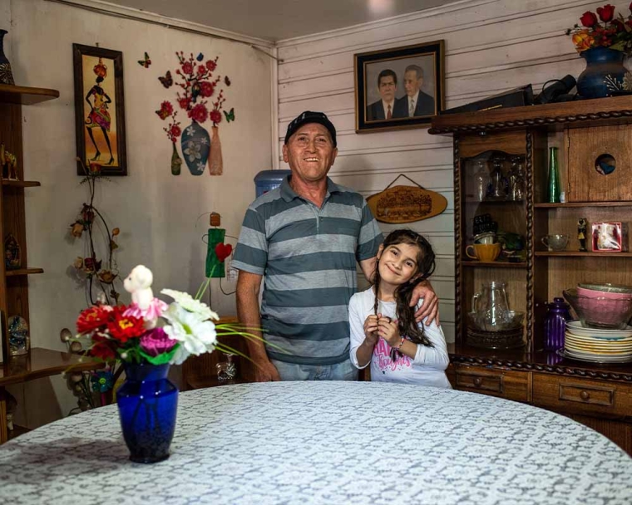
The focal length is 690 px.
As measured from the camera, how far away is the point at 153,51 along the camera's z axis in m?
3.96

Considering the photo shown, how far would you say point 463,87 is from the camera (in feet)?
12.8

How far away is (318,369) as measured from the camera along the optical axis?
266cm

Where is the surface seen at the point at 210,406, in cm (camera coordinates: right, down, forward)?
(-31, 45, 200)

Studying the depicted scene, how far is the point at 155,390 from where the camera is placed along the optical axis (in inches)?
58.5

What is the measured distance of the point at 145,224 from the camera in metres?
3.92

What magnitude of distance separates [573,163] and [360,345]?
1.54m

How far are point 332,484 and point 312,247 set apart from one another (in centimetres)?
137

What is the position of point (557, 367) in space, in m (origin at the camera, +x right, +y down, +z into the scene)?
(1.07, 0.51, 3.05)

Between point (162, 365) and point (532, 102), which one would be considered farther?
point (532, 102)

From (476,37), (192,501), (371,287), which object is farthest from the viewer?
(476,37)

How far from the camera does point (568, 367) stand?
3031 mm

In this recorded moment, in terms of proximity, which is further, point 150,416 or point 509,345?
point 509,345

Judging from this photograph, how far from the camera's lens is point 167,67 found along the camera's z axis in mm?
4043

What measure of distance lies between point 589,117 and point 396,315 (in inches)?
53.8

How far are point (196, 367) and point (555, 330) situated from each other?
183 centimetres

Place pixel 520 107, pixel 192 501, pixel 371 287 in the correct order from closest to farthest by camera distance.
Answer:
pixel 192 501, pixel 371 287, pixel 520 107

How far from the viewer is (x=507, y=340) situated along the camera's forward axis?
134 inches

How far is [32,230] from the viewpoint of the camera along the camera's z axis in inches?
133

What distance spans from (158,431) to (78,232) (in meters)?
2.20

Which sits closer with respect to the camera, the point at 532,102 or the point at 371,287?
the point at 371,287

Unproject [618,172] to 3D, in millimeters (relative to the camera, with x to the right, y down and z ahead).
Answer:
(1385, -368, 3158)

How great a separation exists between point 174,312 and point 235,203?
306 cm
